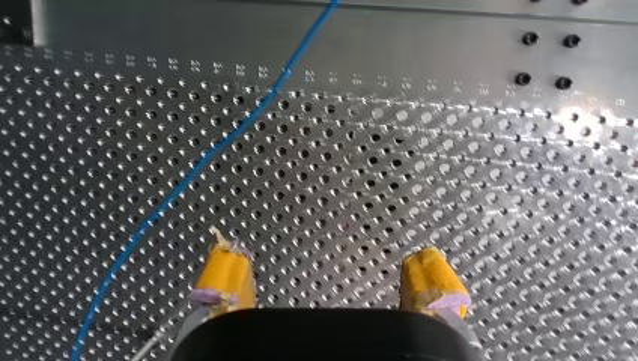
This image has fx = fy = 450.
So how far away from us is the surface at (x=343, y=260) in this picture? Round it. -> ~41 centimeters
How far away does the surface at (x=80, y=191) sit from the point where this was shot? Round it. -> ~43 centimeters
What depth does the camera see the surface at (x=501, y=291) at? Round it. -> ~39 centimeters
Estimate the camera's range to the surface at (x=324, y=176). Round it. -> ~40 centimeters
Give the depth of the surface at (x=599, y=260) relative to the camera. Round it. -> ~37 centimeters
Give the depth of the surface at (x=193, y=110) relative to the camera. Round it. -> ~40 centimeters
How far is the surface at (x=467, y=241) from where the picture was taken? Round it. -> ~38 centimeters
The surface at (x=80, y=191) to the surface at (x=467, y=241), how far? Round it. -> ~36 centimeters
